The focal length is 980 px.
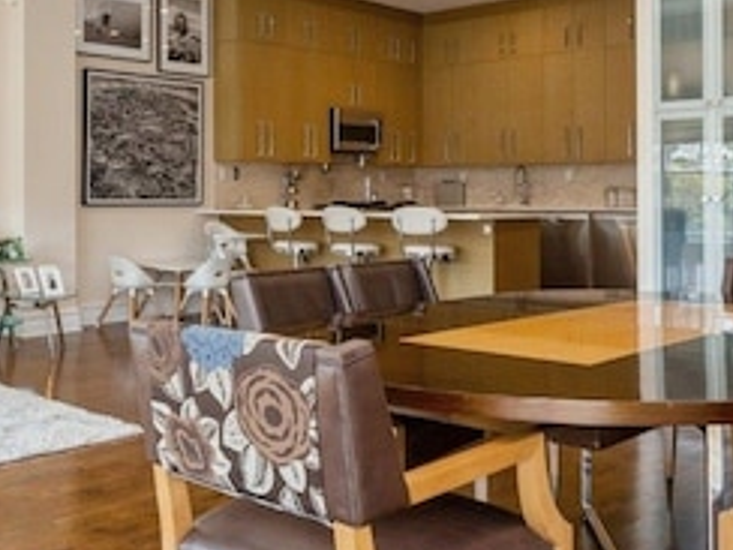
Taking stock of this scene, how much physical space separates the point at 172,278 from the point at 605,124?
3.94 m

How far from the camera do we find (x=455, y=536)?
1648 mm

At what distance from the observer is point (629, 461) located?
3.86 m

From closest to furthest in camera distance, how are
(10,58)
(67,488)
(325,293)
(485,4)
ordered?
(325,293)
(67,488)
(10,58)
(485,4)

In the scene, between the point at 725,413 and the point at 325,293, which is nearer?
the point at 725,413

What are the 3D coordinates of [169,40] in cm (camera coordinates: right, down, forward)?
(-158, -187, 756)

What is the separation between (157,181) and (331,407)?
255 inches

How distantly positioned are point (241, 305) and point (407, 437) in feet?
1.70

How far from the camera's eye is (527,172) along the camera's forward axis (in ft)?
31.2

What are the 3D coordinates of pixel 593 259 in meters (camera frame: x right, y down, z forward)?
(1.87, -0.15, 8.65)

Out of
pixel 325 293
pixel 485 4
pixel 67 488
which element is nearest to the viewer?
pixel 325 293

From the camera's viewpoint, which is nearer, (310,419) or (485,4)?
(310,419)

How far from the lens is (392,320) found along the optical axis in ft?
8.34

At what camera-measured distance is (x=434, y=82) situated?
9.72 m

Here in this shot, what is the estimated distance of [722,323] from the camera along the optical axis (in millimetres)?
2562

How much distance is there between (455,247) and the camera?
22.2ft

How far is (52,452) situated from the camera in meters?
3.83

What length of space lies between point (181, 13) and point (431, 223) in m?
2.86

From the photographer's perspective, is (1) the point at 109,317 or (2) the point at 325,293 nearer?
(2) the point at 325,293

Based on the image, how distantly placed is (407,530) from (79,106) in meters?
5.91

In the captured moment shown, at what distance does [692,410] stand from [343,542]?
1.88 feet

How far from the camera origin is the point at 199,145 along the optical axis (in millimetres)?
7922

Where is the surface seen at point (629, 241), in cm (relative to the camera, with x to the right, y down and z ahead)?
(214, -30, 854)
